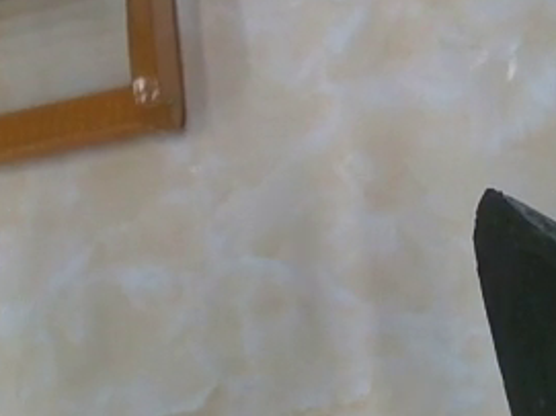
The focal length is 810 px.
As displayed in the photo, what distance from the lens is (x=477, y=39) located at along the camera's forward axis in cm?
32.0

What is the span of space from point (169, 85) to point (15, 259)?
0.315 feet

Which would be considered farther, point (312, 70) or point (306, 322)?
point (312, 70)

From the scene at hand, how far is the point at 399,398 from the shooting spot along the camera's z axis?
286 mm

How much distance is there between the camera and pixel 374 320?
0.970ft

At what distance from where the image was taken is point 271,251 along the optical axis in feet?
1.017

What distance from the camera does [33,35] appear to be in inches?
14.16

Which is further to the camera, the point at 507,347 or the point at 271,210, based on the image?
the point at 271,210

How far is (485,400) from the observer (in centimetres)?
28.1

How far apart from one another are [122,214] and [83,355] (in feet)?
0.184

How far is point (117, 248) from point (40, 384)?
58 mm

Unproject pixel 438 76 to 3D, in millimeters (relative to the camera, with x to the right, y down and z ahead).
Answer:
(64, -53, 319)

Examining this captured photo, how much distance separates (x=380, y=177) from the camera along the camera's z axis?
31.1 centimetres

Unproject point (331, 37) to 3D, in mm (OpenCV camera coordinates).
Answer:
(22, -72, 333)

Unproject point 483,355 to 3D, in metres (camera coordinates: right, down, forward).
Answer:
(0.070, 0.050, 0.286)

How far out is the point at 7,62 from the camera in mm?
358

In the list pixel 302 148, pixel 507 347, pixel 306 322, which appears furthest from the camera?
pixel 302 148

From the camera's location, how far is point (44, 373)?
31.2 centimetres

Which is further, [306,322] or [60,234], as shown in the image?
[60,234]

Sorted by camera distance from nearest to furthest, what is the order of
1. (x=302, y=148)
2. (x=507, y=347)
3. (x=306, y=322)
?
(x=507, y=347) < (x=306, y=322) < (x=302, y=148)

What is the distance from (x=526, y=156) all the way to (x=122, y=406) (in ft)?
0.575

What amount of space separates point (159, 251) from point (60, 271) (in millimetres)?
41

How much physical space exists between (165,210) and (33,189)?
2.34 inches
